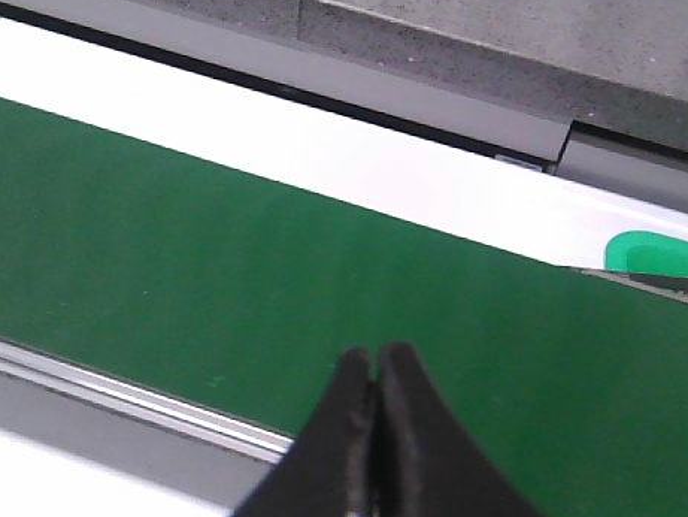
| depth at the surface at column 415, row 117 | 58 cm |
| camera range to the surface at column 596, row 333 | 36 cm |
| the surface at column 596, row 333–the surface at column 415, row 117 distance | 27 cm |
| camera depth of the surface at column 245, row 462 | 34 cm |
| the surface at column 536, row 459 range from camera | 31 cm |
